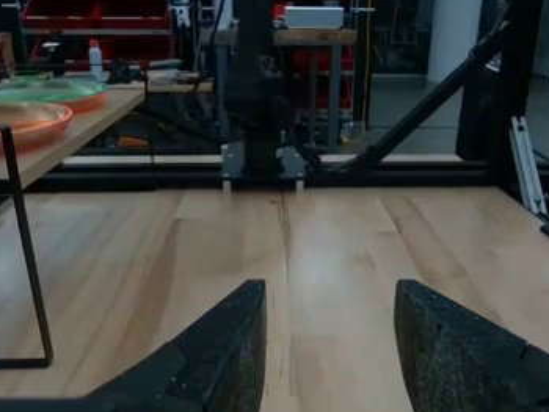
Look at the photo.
Q1. Side of the orange plate located at [36, 121] with respect to the end effector: left or right? Answer in a sentence.
A1. For alignment with the orange plate located at [36, 121], the direction of travel is left.

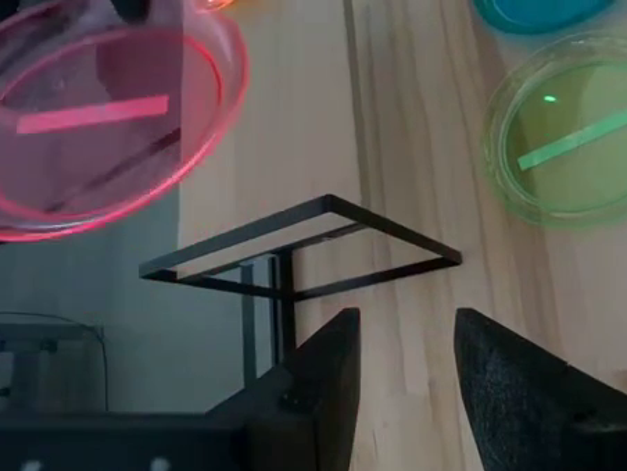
Q2. Side of the green plate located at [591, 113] with respect to the end effector: left or right? Answer in a sentence.
A2. For alignment with the green plate, the direction of travel is right.

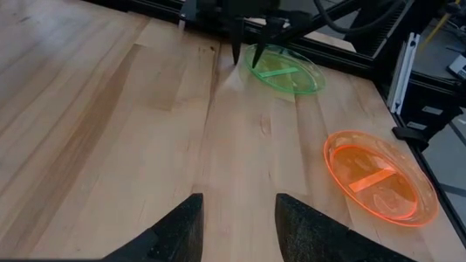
Q3. Side of the orange plate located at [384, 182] with respect to the end effector: left or right? Answer in a sentence.
A3. For alignment with the orange plate, the direction of travel is right.

